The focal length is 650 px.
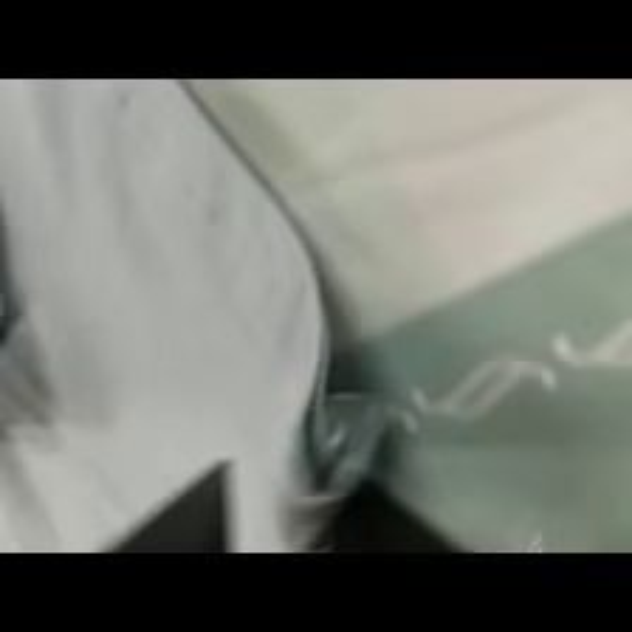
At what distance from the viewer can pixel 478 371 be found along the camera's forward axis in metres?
0.15

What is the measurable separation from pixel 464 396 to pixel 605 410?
3.0cm

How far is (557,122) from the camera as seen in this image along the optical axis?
115 mm

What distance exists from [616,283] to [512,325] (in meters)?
0.02

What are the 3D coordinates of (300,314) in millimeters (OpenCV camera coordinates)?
(7, -10, 174)

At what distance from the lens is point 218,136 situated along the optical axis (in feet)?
0.55

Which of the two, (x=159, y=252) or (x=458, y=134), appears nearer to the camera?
(x=458, y=134)

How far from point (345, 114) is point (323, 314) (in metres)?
0.05

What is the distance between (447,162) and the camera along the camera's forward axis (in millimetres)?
131

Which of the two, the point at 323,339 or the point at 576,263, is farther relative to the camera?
the point at 323,339

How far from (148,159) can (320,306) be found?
67mm

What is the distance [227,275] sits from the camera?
0.608 ft

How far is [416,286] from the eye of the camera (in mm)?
149

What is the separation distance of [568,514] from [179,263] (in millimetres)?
124

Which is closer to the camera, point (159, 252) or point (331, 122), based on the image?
point (331, 122)

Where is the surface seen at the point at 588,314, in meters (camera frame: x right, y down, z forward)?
(0.063, -0.007, 0.130)

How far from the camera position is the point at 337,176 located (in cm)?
14.8

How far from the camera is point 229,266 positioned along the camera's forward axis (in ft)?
0.60

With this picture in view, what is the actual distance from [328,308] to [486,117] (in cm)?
6.2

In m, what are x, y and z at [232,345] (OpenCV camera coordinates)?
(-0.013, -0.002, 0.196)

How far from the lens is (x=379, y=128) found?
0.14 metres
